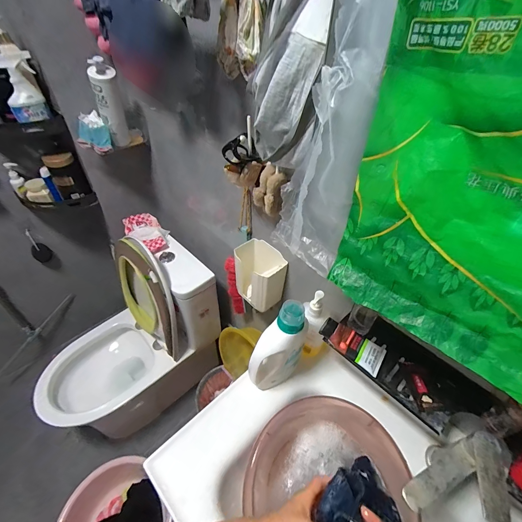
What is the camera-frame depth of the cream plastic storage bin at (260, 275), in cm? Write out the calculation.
Edges: (261, 239), (261, 312)
True size parallel to the image plane ≈ 20.7 cm
Size in the image = 312 - 239 = 73 px
Focal length ≈ 280 px
Distance = focal length · true size / size in the image = 280 · 20.7 / 73 = 79.4 cm
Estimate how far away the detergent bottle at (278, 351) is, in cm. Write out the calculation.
Edges: (301, 304), (259, 389)
True size parallel to the image plane ≈ 20.0 cm
Size in the image = √((301 - 259)² + (389 - 304)²) = 95 px
Distance = focal length · true size / size in the image = 280 · 20.0 / 95 = 58.9 cm
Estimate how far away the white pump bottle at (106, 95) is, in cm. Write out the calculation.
Edges: (96, 55), (123, 147)
True size parallel to the image plane ≈ 29.5 cm
Size in the image = √((123 - 96)² + (147 - 55)²) = 96 px
Distance = focal length · true size / size in the image = 280 · 29.5 / 96 = 86.0 cm
